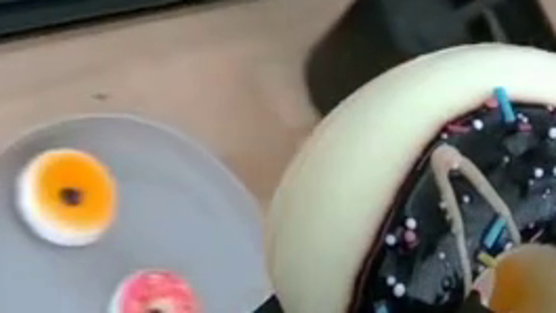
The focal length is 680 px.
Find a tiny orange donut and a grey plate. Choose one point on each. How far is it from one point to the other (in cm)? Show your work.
Tiny orange donut: pixel (66, 183), depth: about 33.2 cm
Grey plate: pixel (24, 288), depth: about 32.1 cm
Offset in the image plane: about 5.3 cm
Depth offset = 33.2 - 32.1 = 1.1 cm
Distance = sqrt(offset in the image plane^2 + depth offset^2) = sqrt(5.3^2 + 1.1^2) = 5.4 cm
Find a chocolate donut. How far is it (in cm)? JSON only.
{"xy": [481, 185], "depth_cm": 9.7}
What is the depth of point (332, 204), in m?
0.093
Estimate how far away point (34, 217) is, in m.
0.319
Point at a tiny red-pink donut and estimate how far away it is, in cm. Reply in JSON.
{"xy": [156, 309], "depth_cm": 34.0}
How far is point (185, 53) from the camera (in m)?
0.431
